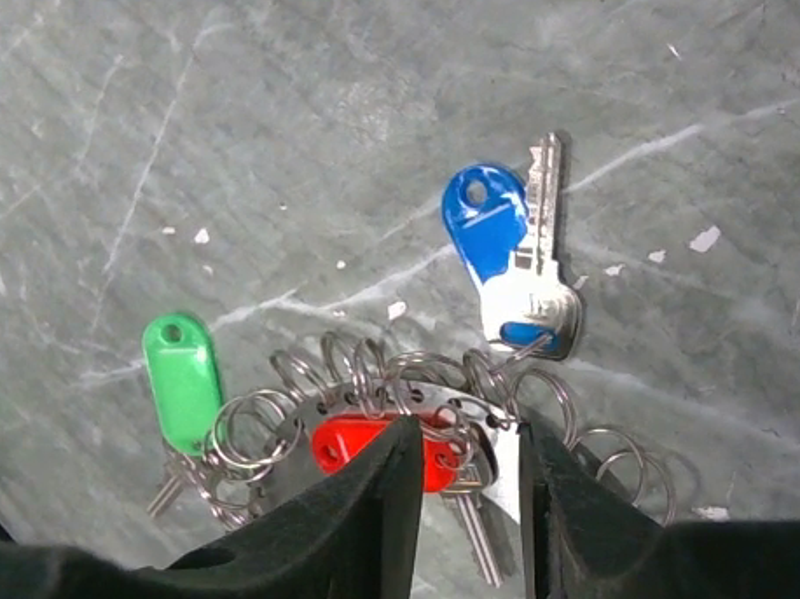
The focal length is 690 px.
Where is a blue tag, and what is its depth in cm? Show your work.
Location: (486, 198)
Edge pixels: (465, 168), (510, 257)
Apparent size = sqrt((510 - 465)^2 + (257 - 168)^2) = 100 px
Real size ≈ 2.4 cm
Distance = focal length * real size / apparent size = 690 * 2.4 / 100 = 16.6 cm
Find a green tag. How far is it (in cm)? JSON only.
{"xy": [179, 351], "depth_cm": 22.0}
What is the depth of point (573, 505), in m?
0.091
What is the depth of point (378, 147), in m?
0.172
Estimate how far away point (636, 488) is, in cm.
17.8
